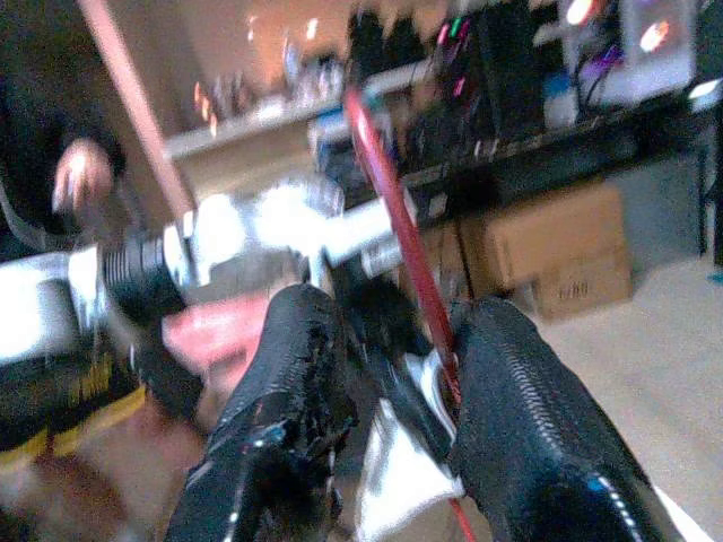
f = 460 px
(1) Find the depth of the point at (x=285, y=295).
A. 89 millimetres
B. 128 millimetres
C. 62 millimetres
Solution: A
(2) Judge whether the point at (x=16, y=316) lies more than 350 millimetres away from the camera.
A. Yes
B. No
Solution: B
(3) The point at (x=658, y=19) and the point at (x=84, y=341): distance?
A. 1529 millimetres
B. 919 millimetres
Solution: A
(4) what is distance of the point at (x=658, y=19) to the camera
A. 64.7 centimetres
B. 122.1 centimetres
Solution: B
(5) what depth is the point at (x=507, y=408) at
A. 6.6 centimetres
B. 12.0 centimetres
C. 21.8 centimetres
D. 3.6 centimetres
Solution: A
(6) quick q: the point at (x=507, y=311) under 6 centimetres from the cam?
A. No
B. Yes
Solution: A
